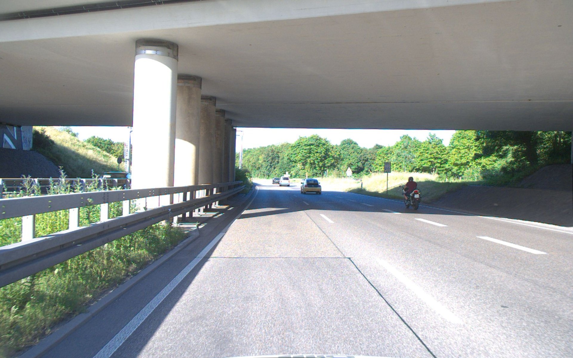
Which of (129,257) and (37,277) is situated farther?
(129,257)

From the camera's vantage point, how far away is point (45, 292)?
5346 millimetres

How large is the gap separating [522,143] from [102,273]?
38958 millimetres

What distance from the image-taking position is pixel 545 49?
44.7ft

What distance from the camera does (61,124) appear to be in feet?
151

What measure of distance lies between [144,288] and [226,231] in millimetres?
7574

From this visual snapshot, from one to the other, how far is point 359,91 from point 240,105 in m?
8.71

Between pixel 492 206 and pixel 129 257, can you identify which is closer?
pixel 129 257

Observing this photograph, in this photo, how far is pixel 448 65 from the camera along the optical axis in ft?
52.4

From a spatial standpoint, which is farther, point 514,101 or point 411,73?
point 514,101

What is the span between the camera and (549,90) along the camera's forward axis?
762 inches

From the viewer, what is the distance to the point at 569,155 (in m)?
36.4

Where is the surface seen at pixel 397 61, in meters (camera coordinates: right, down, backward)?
(3.47, -3.55, -15.69)

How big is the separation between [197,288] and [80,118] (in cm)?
3755

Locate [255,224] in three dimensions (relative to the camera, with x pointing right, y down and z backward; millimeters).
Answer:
(-1238, 1592, -16726)

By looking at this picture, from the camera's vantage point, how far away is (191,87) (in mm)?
19859

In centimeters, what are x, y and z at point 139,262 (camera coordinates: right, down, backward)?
(-251, 137, -798)

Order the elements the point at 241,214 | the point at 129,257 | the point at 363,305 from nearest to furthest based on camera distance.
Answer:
the point at 363,305
the point at 129,257
the point at 241,214

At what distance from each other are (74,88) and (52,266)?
21.6 metres

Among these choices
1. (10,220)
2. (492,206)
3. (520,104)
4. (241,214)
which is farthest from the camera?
(492,206)

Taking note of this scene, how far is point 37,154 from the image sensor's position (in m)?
54.1

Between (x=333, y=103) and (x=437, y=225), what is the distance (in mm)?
10677

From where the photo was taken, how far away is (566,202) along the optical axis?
76.0 ft
